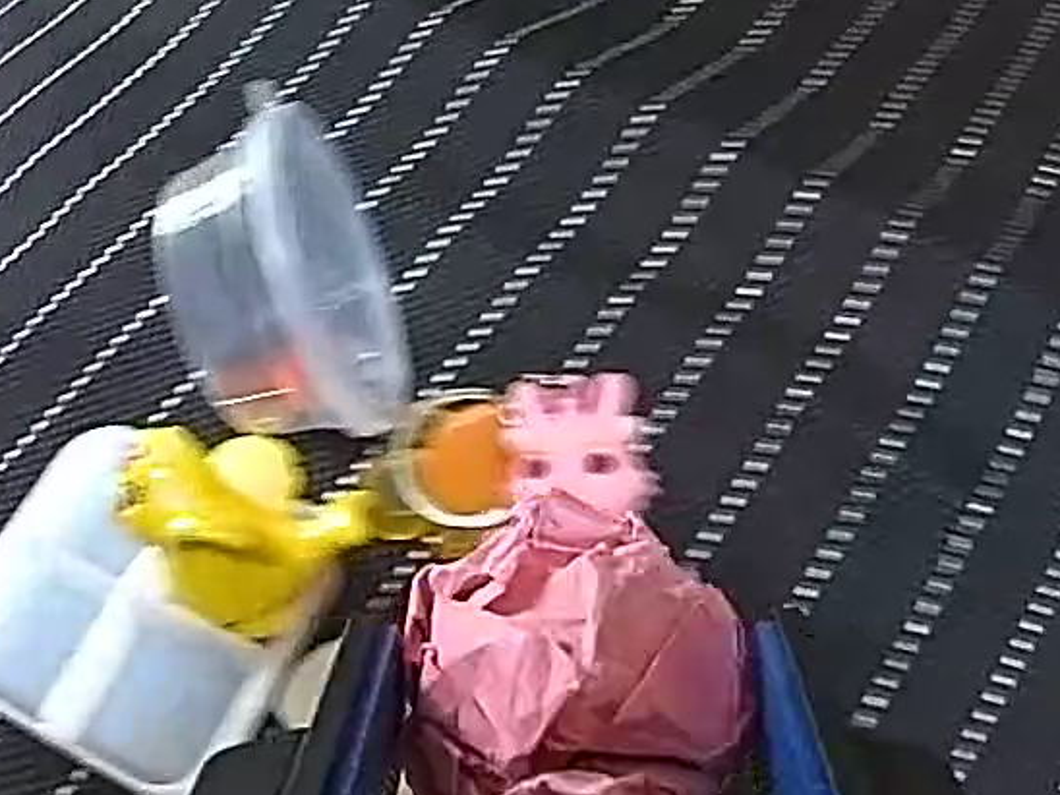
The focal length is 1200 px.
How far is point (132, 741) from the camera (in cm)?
17.5
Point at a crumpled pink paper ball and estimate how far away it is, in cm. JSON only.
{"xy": [579, 710], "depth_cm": 10.9}
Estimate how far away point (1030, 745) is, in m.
0.18
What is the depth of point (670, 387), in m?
0.23
